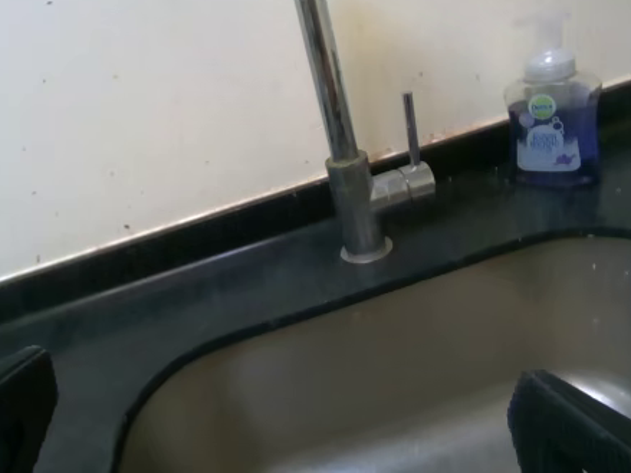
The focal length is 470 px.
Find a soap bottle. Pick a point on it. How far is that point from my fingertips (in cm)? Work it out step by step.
Where the fingertips would meet: at (283, 385), depth ≈ 9.7 cm
Soap bottle: at (558, 120), depth ≈ 40.9 cm
Forward = object depth - fingertip depth = 40.9 - 9.7 = 31.2 cm
Right of the fingertips ≈ 24.1 cm
Down from the fingertips ≈ -12.1 cm
Straight-line distance = √(forward² + right² + down²) = √(31.2² + 24.1² + (-12.1)²) = 41.2 cm
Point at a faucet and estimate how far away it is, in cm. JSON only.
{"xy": [326, 99], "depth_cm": 36.8}
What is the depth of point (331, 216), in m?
0.485
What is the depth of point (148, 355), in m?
0.376
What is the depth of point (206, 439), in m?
0.357
